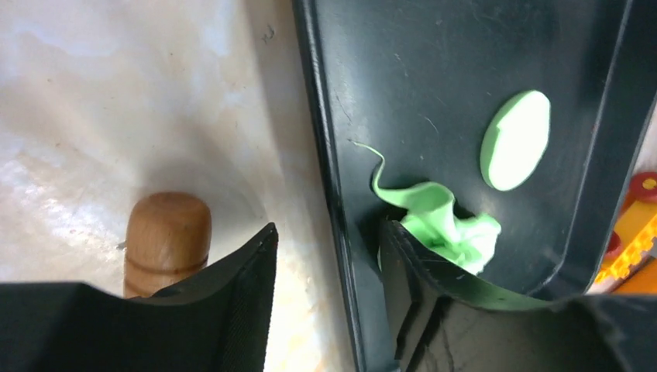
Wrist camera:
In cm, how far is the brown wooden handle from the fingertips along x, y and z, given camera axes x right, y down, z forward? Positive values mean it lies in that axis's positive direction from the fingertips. (-5.5, -0.6, -3.7)
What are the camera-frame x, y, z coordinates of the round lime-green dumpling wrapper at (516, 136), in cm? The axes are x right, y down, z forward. (10.9, -3.0, 20.0)
